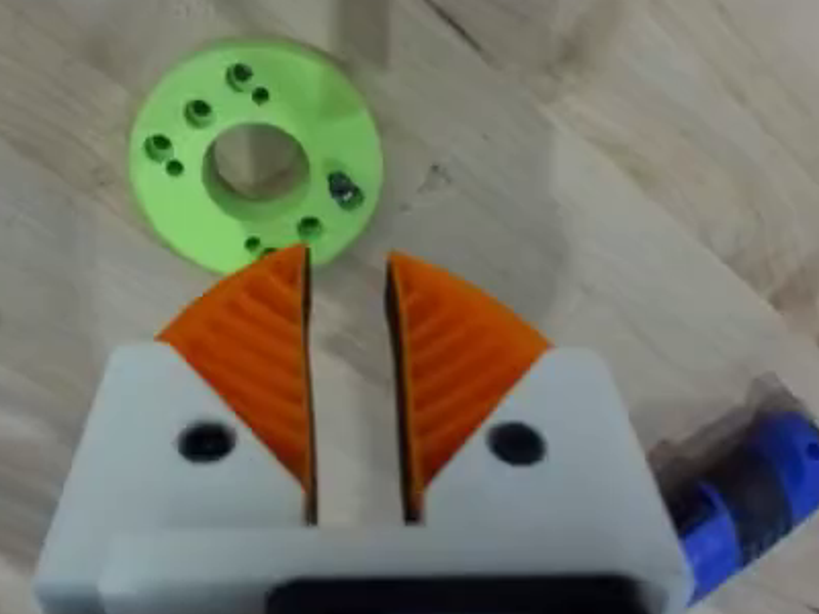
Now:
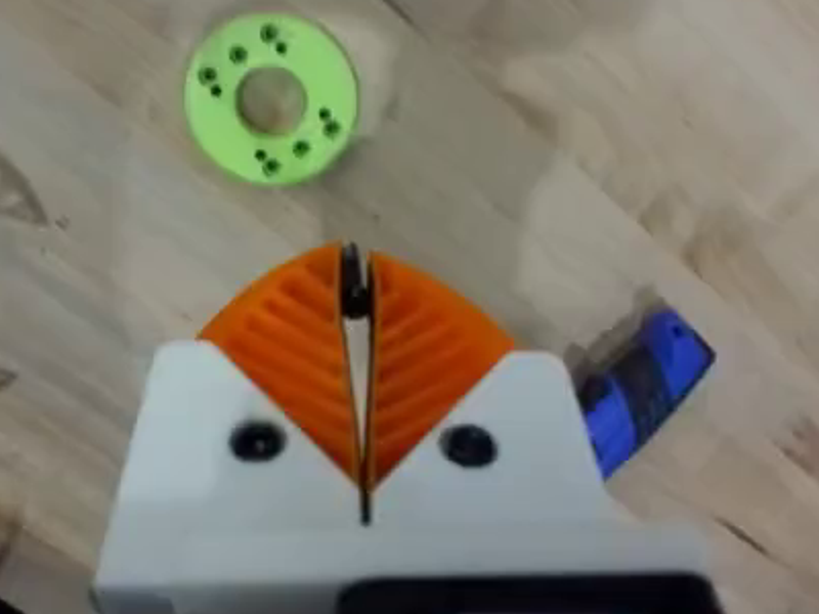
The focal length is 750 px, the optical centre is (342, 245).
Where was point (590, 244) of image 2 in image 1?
[701, 328]
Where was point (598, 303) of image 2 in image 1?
[702, 395]
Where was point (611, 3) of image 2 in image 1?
[775, 12]
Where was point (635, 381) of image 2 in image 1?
[748, 501]
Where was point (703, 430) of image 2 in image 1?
[811, 524]
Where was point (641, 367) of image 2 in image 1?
[757, 483]
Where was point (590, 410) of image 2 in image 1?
[686, 532]
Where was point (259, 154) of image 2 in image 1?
[249, 242]
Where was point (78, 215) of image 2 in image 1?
[12, 309]
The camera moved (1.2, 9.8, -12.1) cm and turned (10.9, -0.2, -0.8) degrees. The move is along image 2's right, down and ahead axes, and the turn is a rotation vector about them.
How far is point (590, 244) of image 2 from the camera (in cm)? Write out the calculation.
Same point in image 1: (701, 328)
Lens distortion: small
Without the rotation = (701, 328) rotated by (-10.9, 0.2, 0.8) degrees = (717, 483)
Disparity in y = 483 − 244 = 239 px
Pixels from centre = 483 − 245 = 238 px
Depth = (focal length × move down − pixels from centre × move ahead) / disparity = (750 × 9.8 − 238 × (-12.1)) / 239 = (7350 − (-2879.8)) / 239 = 10229.8 / 239 = 42.8 cm
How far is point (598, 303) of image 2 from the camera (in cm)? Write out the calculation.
Same point in image 1: (702, 395)
Lens distortion: small
Without the rotation = (702, 395) rotated by (-10.9, 0.2, 0.8) degrees = (724, 557)
Disparity in y = 557 − 303 = 254 px
Pixels from centre = 557 − 245 = 312 px
Depth = (focal length × move down − pixels from centre × move ahead) / disparity = (750 × 9.8 − 312 × (-12.1)) / 254 = (7350 − (-3775.2)) / 254 = 11125.2 / 254 = 43.8 cm
